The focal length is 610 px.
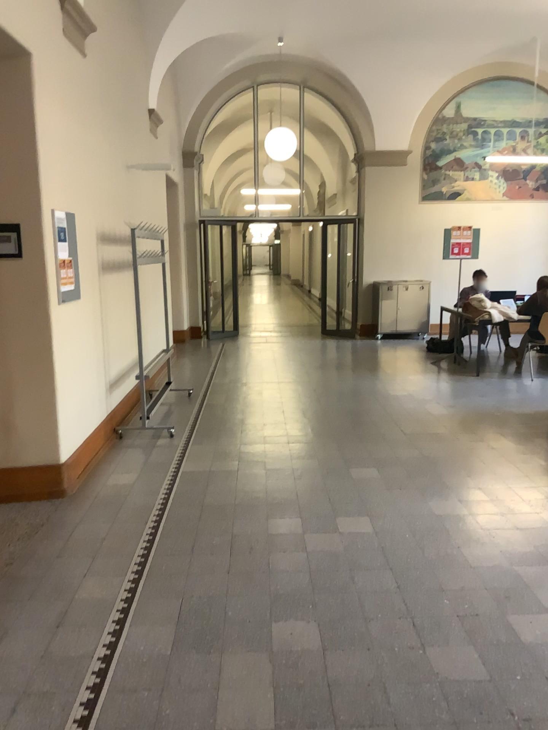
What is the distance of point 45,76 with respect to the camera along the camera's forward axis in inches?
145

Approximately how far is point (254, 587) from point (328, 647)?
524mm

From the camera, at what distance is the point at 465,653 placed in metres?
2.35

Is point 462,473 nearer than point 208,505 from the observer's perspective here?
No

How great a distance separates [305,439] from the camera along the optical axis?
4914mm

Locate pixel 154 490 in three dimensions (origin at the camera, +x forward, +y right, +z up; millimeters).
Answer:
(3941, -770, -867)

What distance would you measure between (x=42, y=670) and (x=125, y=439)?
275 cm

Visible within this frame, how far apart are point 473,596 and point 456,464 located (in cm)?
168

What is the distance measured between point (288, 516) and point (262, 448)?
3.96ft

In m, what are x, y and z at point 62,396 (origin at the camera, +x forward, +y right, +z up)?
(3.94, -1.36, -0.26)

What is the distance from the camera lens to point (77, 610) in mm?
2646

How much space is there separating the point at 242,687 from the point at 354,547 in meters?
1.14

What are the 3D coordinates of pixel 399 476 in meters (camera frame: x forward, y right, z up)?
(4.14, 0.86, -0.81)

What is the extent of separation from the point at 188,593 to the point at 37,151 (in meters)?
2.64

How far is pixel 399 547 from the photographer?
317cm

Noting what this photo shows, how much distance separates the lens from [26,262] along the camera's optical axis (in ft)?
12.1

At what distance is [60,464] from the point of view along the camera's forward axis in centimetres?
390

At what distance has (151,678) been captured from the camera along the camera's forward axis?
2232 millimetres

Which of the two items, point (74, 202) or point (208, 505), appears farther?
point (74, 202)

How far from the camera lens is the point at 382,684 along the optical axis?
219 centimetres
